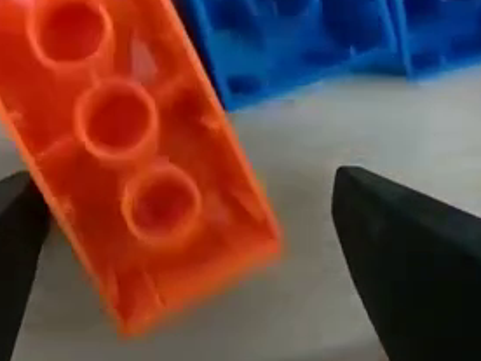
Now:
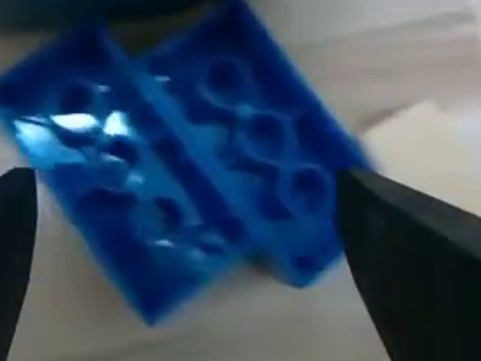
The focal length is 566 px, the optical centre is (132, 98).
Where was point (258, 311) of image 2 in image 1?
[381, 126]
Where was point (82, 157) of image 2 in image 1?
moved
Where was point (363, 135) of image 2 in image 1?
out of view
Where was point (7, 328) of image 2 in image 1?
on the gripper
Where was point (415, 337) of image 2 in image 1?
on the gripper
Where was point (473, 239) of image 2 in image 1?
on the gripper
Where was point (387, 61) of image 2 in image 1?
out of view
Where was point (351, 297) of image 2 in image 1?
out of view
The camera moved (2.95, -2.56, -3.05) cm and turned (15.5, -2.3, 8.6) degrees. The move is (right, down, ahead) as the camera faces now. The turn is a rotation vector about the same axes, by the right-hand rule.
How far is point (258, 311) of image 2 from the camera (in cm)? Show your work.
In image 1: (381, 126)
Lens distortion: small
Corrected for the turn = (381, 126) rotated by (-15.5, 2.3, -8.6) degrees = (434, 244)
Disparity in x = 434 - 258 = 176 px
Pixels from centre = 434 - 132 = 302 px
Depth = (focal length * move right - pixels from centre * move ahead) / disparity = (566 * 2.95 - 302 * (-3.05)) / 176 = (1669.7 - (-921.1)) / 176 = 2590.8 / 176 = 14.7 cm
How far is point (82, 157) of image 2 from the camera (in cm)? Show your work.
In image 1: it moved, so can't triangulate
Depth by eye: about 12.9 cm
